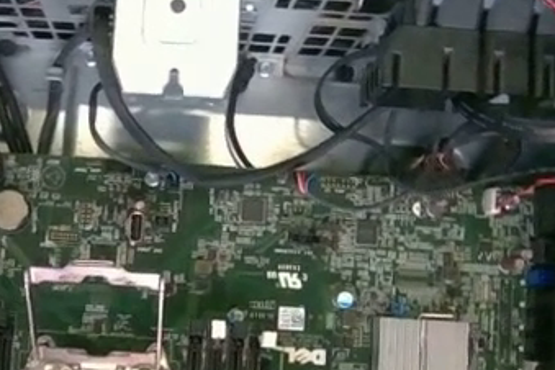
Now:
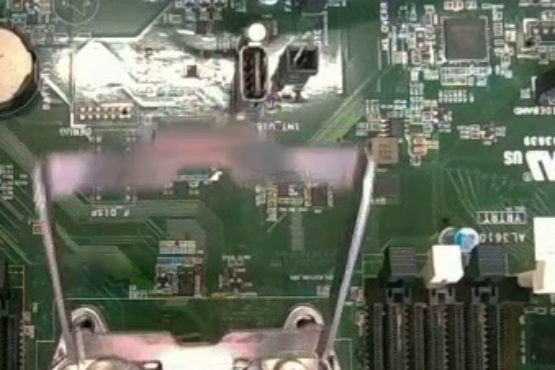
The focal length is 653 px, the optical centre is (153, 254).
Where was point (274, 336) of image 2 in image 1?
[138, 356]
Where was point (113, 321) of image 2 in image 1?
[59, 343]
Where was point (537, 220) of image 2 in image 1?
[281, 308]
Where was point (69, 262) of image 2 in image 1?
[39, 312]
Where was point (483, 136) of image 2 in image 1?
[257, 262]
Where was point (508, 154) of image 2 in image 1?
[269, 273]
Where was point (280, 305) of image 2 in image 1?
[144, 342]
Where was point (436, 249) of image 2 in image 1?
[214, 322]
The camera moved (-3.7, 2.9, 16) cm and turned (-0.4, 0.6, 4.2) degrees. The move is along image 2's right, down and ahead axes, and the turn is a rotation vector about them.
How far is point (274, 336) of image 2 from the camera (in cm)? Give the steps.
Match in image 1: (138, 356)
Lens distortion: small
Corrected for the turn = (138, 356) rotated by (0.4, -0.6, -4.2) degrees = (139, 352)
Disparity in x = 139 - 274 = -135 px
Pixels from centre = 139 - 153 = -14 px
Depth = (focal length * move right - pixels from centre * move ahead) / disparity = (653 * (-3.7) - (-14) * 16) / (-135) = (-2416.1 - (-224)) / (-135) = -2192.1 / (-135) = 16.2 cm
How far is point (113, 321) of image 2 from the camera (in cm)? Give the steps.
Match in image 1: (59, 343)
Lens distortion: small
Corrected for the turn = (59, 343) rotated by (0.4, -0.6, -4.2) degrees = (59, 345)
Disparity in x = 59 - 113 = -54 px
Pixels from centre = 59 - 153 = -94 px
Depth = (focal length * move right - pixels from centre * move ahead) / disparity = (653 * (-3.7) - (-94) * 16) / (-54) = (-2416.1 - (-1504)) / (-54) = -912.1 / (-54) = 16.9 cm
